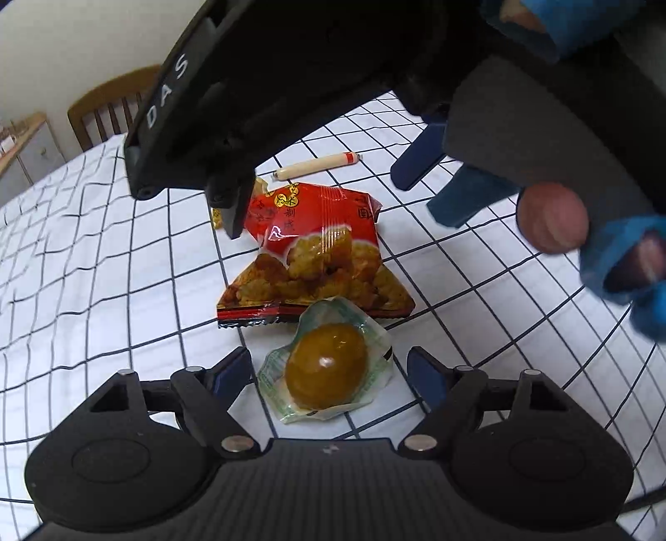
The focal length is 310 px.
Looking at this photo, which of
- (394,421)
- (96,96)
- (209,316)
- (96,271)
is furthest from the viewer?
(96,96)

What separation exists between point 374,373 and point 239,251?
0.133 m

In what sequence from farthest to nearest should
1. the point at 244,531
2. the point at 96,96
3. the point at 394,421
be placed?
the point at 96,96 → the point at 394,421 → the point at 244,531

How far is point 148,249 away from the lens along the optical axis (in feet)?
0.739

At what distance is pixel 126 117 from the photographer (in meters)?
0.791

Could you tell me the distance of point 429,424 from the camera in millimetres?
67

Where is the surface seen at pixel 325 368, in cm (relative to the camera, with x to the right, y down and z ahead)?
(-0.2, 4.1, 13.7)

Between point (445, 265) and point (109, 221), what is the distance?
30.9 cm

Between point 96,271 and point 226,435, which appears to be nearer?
point 226,435

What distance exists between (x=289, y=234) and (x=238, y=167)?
0.068 meters

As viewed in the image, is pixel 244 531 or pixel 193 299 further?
pixel 193 299

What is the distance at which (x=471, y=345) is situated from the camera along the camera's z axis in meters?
0.175

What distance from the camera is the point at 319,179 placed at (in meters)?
0.279

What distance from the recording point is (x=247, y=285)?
6.05 inches

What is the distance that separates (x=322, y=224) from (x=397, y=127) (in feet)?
0.894

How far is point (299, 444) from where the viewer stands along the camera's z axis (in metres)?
0.059

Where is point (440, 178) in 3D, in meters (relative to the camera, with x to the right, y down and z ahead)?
(0.109, -0.098, 0.283)

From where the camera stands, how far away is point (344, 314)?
6.32 inches

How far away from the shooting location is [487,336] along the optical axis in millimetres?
178

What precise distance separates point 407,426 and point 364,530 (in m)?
0.121

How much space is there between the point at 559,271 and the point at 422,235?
127 millimetres

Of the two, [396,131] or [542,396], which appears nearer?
[542,396]

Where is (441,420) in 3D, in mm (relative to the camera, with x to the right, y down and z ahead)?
(28, 35, 68)
